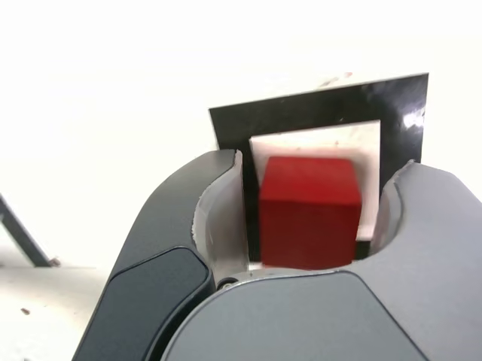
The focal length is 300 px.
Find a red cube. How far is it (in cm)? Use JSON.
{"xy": [310, 198], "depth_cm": 11.7}
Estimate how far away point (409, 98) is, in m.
0.13
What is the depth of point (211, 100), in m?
0.14
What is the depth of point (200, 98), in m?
0.14
